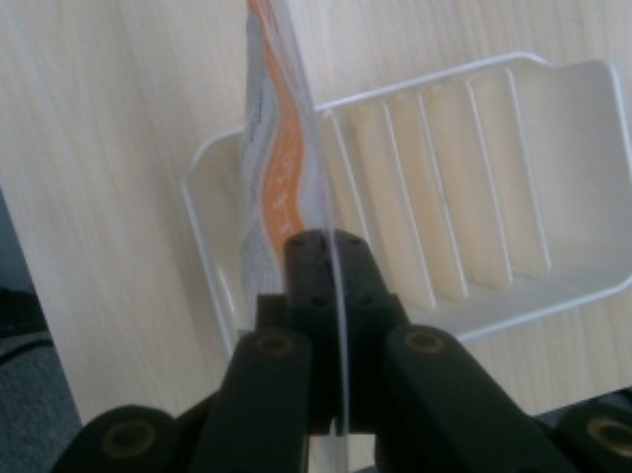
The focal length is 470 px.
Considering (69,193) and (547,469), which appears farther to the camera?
(69,193)

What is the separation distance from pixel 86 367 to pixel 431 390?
0.320 metres

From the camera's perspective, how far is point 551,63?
0.348 meters

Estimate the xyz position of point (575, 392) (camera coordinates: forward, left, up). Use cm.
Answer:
(38.4, -20.4, -12.4)

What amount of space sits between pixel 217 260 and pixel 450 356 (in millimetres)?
269

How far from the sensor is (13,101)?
289mm

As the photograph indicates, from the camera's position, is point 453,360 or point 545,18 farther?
point 545,18

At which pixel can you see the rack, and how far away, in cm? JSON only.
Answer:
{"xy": [577, 193], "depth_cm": 29.6}

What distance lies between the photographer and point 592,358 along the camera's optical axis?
0.383 m

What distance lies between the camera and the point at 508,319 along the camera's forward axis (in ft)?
0.861

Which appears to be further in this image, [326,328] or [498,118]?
[498,118]

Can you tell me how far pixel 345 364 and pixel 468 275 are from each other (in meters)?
0.240

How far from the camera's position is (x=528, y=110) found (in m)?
0.304

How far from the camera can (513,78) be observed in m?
0.307

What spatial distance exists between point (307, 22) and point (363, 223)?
142mm

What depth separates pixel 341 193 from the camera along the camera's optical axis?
11.86 inches

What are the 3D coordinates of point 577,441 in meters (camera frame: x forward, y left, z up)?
(0.055, -0.029, -0.023)

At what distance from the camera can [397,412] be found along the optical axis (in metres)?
0.066
